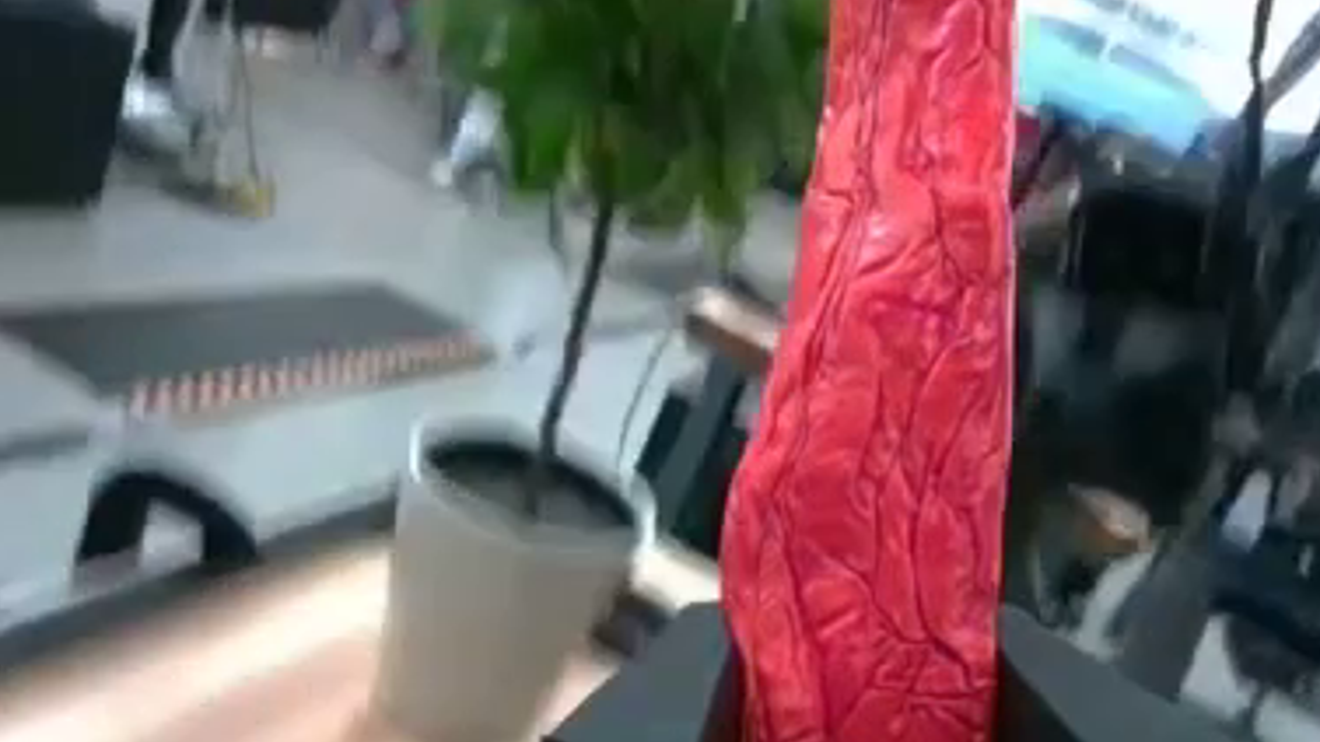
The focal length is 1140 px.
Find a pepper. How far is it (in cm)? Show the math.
Position in the image: (873, 383)
Opposite edges: (775, 360), (1013, 374)
Span in pixels = sqrt((1013 - 775)**2 + (374 - 360)**2) = 238 px
Real span ~ 2.1 cm
Distance = focal length * real span / span in pixels = 1140 * 2.1 / 238 = 10.1 cm
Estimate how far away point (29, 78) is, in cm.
307.1
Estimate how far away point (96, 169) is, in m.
3.427
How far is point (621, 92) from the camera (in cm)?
45.5
